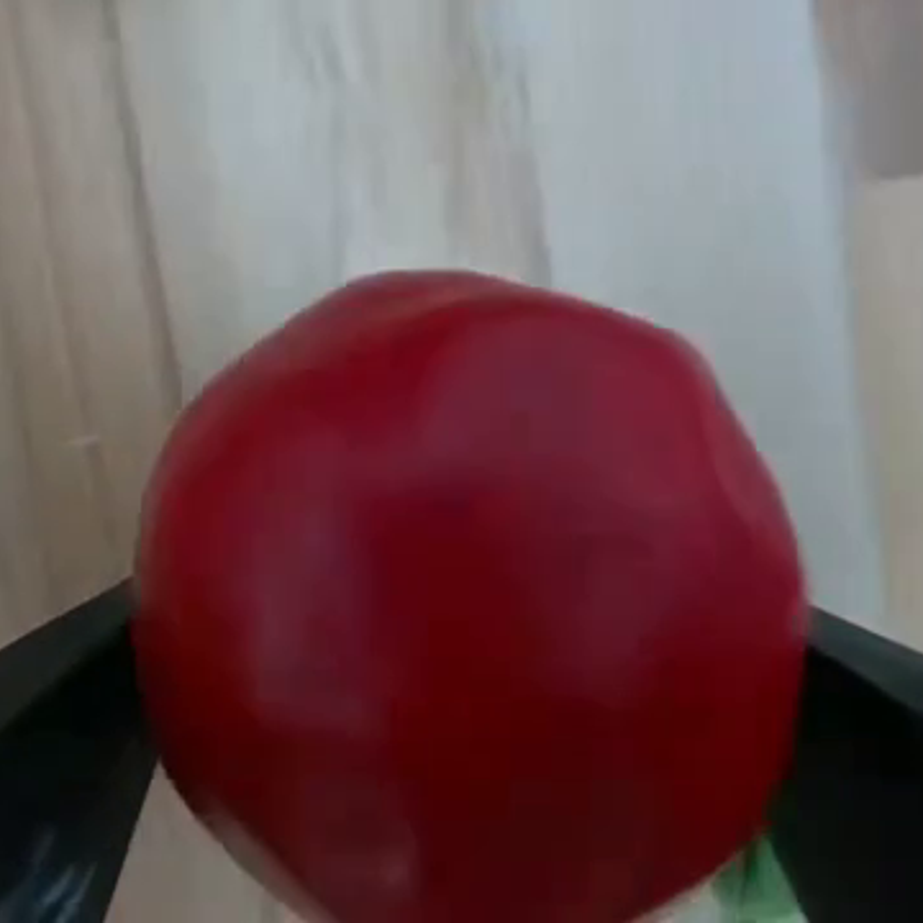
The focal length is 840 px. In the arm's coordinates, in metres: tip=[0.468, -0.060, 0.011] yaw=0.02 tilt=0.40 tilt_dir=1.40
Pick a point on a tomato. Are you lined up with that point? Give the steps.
Tomato: pixel (475, 614)
Where the gripper would land: (435, 607)
Offset right in the picture ≈ -0.005 m (measured parallel to the ground, though from here the point appears right of the landing spot)
Offset up in the picture ≈ 0.005 m
Picture right, in the arm's axes = (cos(yaw), sin(yaw)) = (cos(0.02), sin(0.02)) = (1.000, 0.020)
Picture up, in the arm's axes = (-sin(yaw), cos(yaw)) = (-0.020, 1.000)
Move = offset right × picture right + offset up × picture up = -0.005 × (1.000, 0.020) + 0.005 × (-0.020, 1.000) = (-0.005, 0.005) m
New position = tip + move = (0.468, -0.060) + (-0.005, 0.005) = (0.463, -0.055) m
Distance to move = √((-0.005)² + 0.005²) = 0.007 m
Lined up (within 0.02 m)? 0.007 < 0.02, so yes
